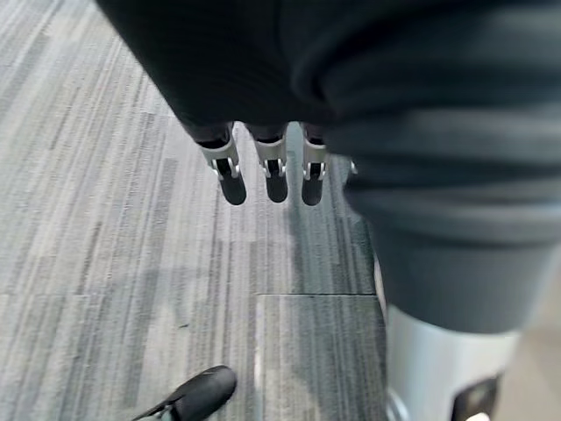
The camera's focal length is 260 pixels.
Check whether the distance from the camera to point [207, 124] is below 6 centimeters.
no

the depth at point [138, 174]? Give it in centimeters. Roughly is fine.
62 centimeters

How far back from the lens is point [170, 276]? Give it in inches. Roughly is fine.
21 inches

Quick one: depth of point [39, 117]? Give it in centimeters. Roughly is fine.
63 centimeters

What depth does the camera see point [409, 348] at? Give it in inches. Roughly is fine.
3 inches

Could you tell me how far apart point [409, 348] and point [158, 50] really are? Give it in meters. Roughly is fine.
0.10 meters

